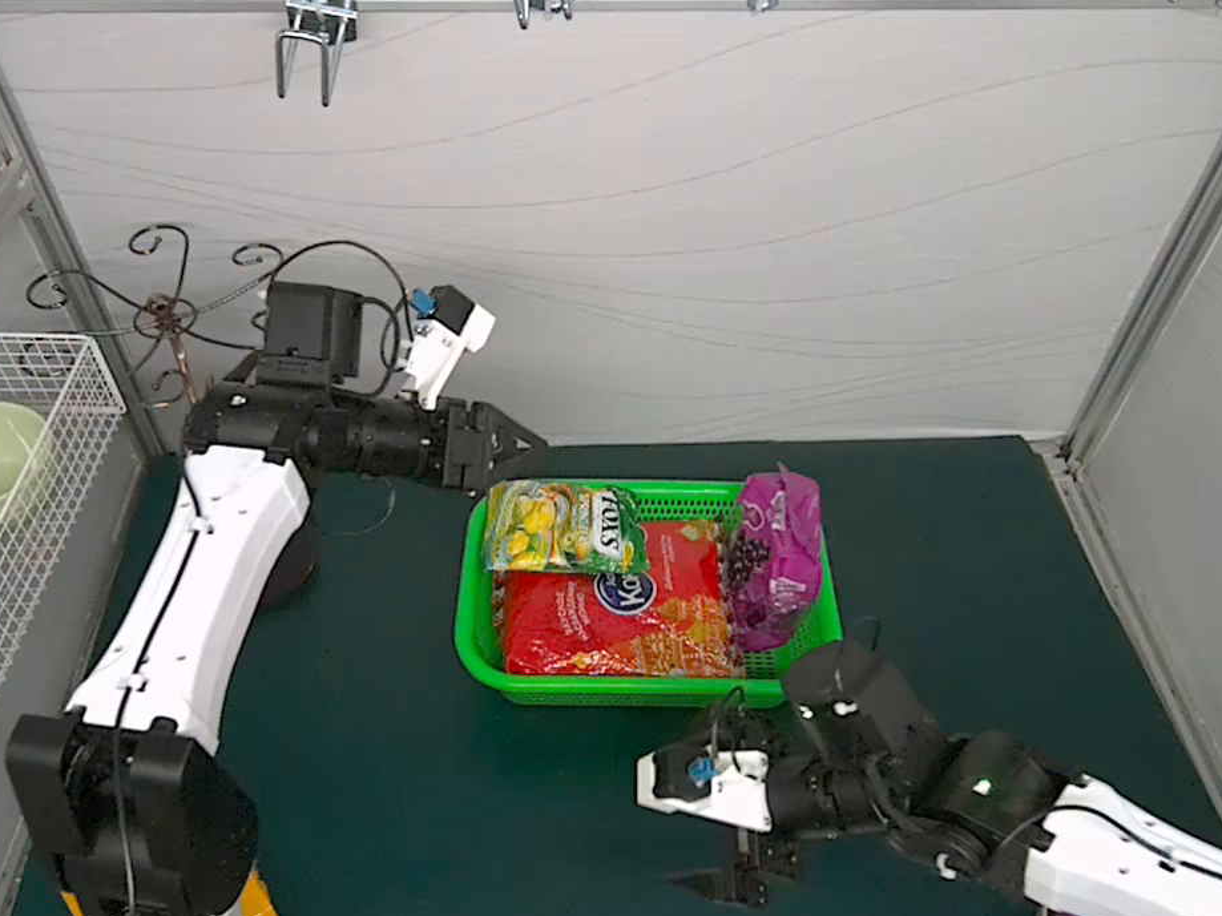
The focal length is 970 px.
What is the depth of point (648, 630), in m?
0.964
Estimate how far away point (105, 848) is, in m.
0.497
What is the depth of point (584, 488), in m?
1.050
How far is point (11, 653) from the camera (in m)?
0.663
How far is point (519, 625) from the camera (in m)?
0.957
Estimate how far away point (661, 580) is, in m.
0.987
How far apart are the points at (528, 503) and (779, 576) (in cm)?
27.1
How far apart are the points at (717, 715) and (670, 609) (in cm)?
27.4
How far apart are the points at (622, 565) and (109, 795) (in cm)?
56.2
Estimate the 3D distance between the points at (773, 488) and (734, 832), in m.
0.424
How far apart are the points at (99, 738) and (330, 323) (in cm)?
30.3
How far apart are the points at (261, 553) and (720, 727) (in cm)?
34.1
